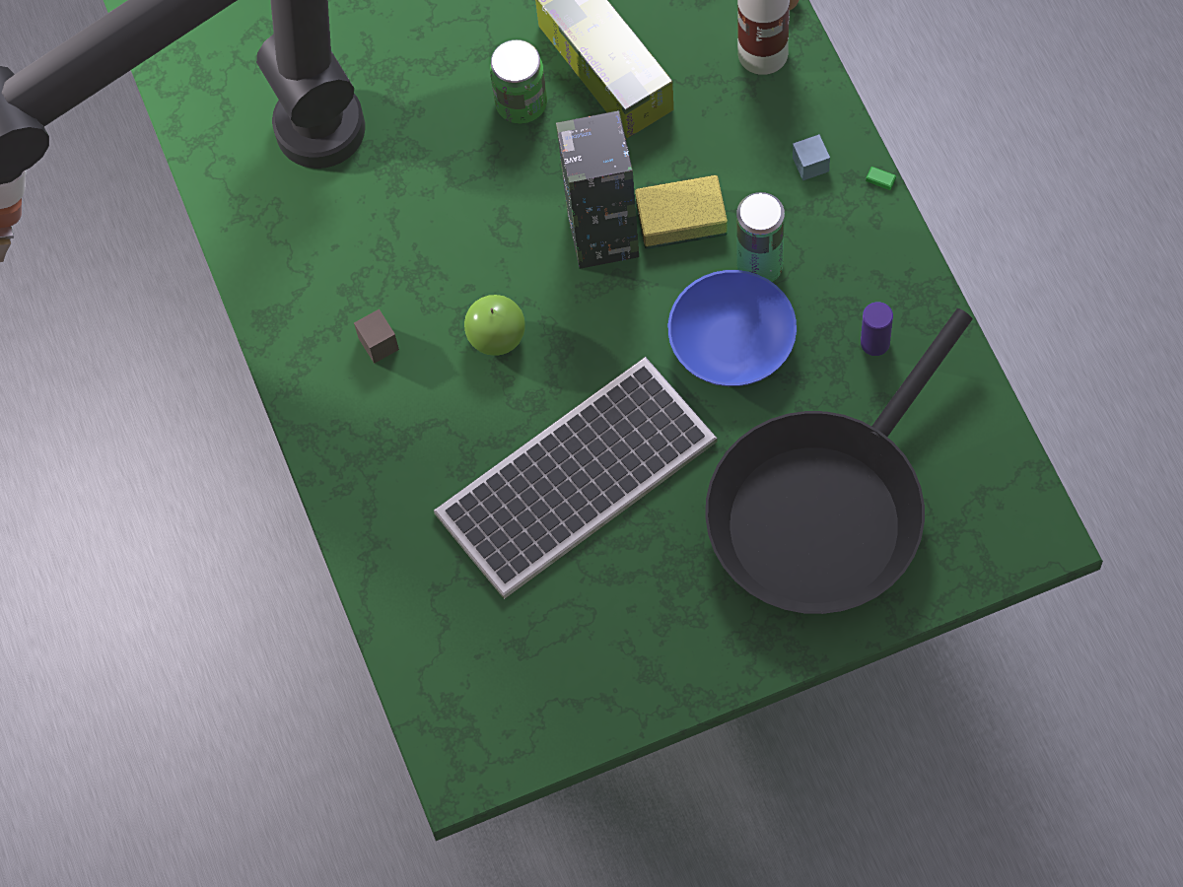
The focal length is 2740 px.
Q: How far is the block at (810, 157) to the spot at pixel (72, 461)?
A: approx 3.9 ft
Q: How far does the spot at pixel (534, 441) lie from the point of view of this shot?
A: That's 10.1 ft.
Q: What depth does the camera see the block at (810, 157) at?
A: Close to 10.4 ft.
Q: how much deeper in the frame is the spot at pixel (973, 719) than the spot at pixel (607, 431)
A: The spot at pixel (973, 719) is farther by 1.6 ft.
Q: Please tell me the depth of the keyboard at (575, 477) as seen from the camera.
A: Somewhere near 10.0 ft.
Q: If I'm looking through this camera, how far away is the jar at (518, 82)?
A: The camera is 10.4 ft from the jar at (518, 82).
Q: How far into the scene is the spot at pixel (526, 590), counting from the camera?
A: Roughly 9.9 ft from the viewpoint.
